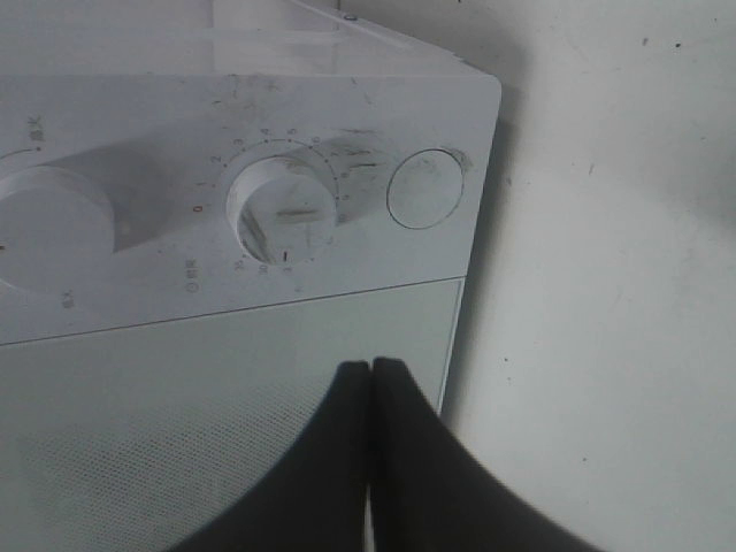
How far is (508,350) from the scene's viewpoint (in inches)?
10.76

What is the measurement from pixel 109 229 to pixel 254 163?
5.3 cm

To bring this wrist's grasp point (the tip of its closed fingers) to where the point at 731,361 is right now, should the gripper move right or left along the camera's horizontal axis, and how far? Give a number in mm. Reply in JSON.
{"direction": "right", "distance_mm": 105}

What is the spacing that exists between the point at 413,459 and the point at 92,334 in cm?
17.1

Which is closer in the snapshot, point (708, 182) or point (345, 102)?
point (708, 182)

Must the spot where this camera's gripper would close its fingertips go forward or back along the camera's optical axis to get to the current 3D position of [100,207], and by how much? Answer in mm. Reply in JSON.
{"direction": "forward", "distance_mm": 57}

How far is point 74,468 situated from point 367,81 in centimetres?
19.4

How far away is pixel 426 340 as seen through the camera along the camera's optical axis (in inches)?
11.01

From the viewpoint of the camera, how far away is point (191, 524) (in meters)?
0.27

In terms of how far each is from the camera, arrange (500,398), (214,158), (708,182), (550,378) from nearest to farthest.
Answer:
(708,182) → (214,158) → (550,378) → (500,398)

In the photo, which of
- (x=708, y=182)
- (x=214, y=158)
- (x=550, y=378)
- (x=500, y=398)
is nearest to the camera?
(x=708, y=182)

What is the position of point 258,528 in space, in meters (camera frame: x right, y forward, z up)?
(-0.012, 0.063, -0.030)

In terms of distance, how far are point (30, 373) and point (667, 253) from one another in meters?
0.22

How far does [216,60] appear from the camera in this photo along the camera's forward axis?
0.21 meters

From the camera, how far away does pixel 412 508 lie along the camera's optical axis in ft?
0.22

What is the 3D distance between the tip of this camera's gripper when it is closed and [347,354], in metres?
0.14

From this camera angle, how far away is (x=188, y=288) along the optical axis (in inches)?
8.60

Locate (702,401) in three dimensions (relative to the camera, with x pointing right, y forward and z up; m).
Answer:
(0.103, 0.179, -0.046)

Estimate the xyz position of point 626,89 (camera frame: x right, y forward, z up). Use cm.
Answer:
(8.8, 19.6, 5.6)

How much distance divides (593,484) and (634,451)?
0.03 m

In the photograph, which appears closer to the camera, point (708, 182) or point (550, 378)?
point (708, 182)

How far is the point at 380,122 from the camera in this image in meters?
0.22

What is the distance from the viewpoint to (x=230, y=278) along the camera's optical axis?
22.4cm

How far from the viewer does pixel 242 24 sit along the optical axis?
0.998 feet

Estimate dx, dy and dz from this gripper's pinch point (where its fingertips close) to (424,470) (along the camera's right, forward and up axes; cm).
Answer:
(0.7, -4.4, 0.2)

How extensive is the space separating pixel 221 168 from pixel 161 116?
0.085 feet

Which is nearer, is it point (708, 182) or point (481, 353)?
point (708, 182)
